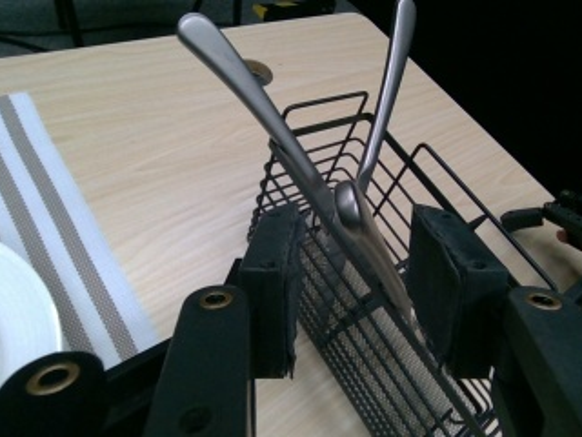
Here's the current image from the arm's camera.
The depth of point 186,124 is 395 mm.
Along the camera's viewing axis, point 210,175 is 367 mm out.
Between point 191,164 and point 260,306, the one closer to the camera is point 260,306.
In this image, the depth of point 390,357 is roughly 298 mm.
